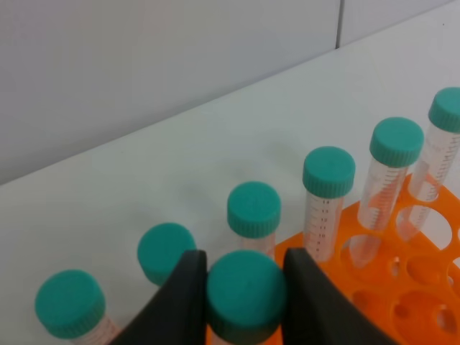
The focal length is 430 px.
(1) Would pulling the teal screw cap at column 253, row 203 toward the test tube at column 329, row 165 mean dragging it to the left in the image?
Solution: no
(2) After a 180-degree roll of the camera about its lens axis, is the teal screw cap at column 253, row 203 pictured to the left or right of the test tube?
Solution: right
